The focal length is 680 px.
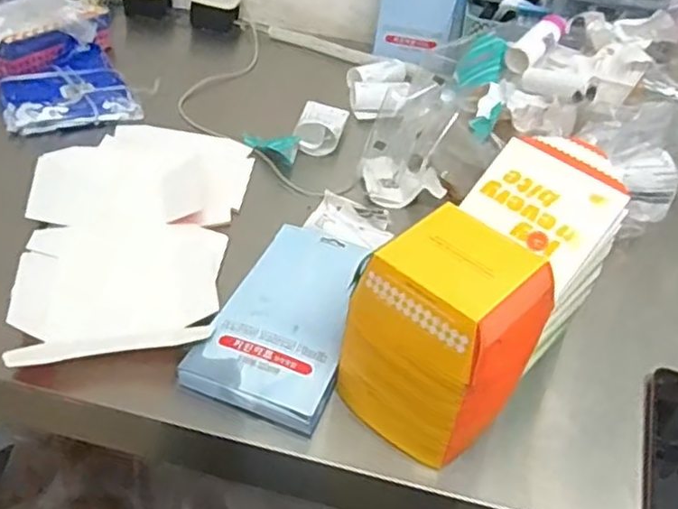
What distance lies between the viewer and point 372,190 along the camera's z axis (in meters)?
0.796

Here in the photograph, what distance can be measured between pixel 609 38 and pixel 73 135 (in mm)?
640

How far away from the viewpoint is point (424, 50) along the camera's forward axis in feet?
3.488

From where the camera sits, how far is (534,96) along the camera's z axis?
72.3 centimetres

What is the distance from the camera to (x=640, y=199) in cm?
68.5

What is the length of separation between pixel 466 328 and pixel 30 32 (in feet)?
2.515

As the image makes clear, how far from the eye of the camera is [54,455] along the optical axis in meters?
1.028

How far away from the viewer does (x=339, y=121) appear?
861 millimetres

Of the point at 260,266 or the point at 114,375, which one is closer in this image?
the point at 114,375

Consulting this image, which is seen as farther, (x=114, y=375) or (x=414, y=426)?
(x=114, y=375)

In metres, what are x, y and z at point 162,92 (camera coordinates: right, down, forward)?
(-0.315, -0.288, 1.184)

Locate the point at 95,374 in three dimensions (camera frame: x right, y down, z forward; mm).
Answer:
(-203, 99, 572)

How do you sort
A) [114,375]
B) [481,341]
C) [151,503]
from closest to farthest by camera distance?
[481,341] < [114,375] < [151,503]

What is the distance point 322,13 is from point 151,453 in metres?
0.762

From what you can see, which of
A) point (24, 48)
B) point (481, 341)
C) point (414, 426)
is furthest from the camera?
point (24, 48)

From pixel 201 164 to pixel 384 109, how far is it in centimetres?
22.5

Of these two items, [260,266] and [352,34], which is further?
[352,34]

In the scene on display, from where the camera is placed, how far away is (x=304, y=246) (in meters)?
0.671

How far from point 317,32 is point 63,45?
0.429 metres

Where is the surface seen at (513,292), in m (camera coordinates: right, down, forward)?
(0.117, 0.025, 0.464)

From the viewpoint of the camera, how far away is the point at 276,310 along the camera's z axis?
0.607 meters

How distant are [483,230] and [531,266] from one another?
0.045 metres

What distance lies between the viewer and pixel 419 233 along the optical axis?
1.630 ft
